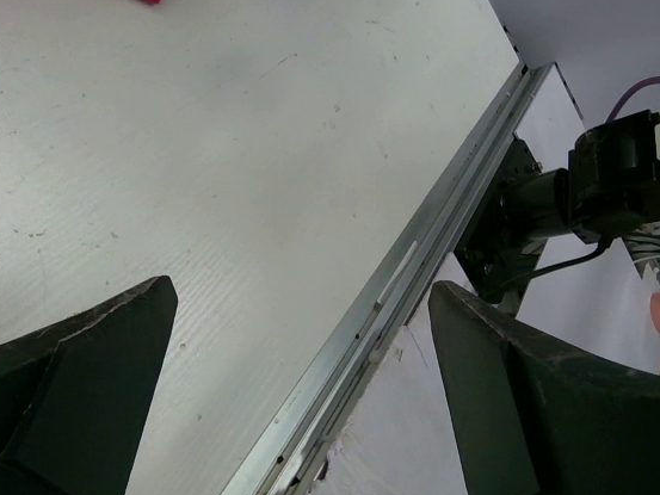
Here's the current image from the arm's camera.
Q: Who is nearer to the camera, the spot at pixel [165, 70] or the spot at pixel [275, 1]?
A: the spot at pixel [165, 70]
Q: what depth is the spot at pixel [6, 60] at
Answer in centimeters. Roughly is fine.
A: about 21 centimeters
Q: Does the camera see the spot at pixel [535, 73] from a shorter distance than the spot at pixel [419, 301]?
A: nope
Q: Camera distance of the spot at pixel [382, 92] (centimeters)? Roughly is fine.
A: about 39 centimeters
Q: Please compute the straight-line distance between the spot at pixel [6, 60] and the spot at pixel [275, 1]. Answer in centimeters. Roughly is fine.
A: about 18 centimeters
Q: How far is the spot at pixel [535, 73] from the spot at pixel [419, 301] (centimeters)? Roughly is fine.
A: about 44 centimeters
